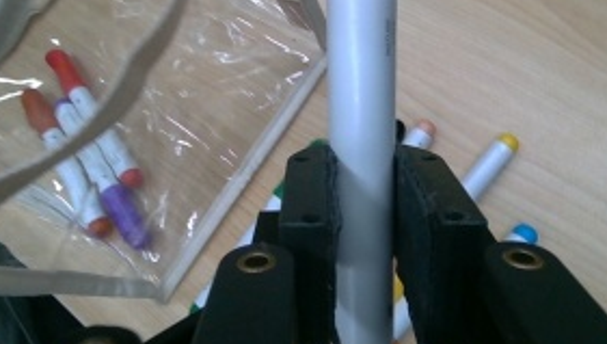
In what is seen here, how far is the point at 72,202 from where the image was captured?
0.323m

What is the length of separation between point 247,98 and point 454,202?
27.0cm

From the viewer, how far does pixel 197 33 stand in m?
0.359

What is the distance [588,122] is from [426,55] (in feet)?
0.366

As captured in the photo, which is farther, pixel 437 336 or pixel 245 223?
pixel 245 223

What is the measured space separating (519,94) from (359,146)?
24.1cm

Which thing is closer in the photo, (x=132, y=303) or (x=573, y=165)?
(x=573, y=165)

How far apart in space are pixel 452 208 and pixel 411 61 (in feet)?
0.862

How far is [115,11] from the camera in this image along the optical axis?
37.9cm

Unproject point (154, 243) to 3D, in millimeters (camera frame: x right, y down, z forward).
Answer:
(-98, 47, 316)

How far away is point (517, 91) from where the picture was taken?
300 millimetres

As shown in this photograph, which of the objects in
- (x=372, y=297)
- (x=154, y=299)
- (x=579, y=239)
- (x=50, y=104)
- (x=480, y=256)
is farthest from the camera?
(x=50, y=104)

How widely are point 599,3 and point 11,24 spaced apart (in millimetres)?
342

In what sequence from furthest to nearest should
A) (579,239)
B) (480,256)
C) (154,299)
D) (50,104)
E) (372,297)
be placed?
(50,104) > (154,299) > (579,239) > (372,297) > (480,256)

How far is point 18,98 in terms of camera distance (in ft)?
1.218

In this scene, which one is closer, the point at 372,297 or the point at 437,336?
the point at 437,336

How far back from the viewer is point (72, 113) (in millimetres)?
342

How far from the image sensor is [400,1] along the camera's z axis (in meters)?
0.335

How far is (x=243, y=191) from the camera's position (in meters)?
0.315

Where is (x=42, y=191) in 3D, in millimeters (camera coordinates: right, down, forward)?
(-186, 14, 344)

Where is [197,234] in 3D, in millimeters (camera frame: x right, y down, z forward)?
(-68, 40, 309)

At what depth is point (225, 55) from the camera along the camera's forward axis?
349 millimetres

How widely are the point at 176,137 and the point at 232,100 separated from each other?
0.156 feet
